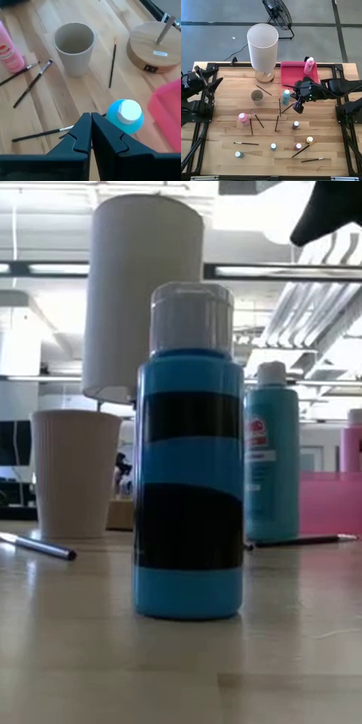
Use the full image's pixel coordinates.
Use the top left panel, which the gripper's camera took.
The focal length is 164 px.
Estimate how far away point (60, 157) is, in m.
0.034
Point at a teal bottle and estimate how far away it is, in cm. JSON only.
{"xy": [127, 115], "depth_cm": 19.8}
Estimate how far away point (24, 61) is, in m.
0.425
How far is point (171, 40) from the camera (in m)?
0.400
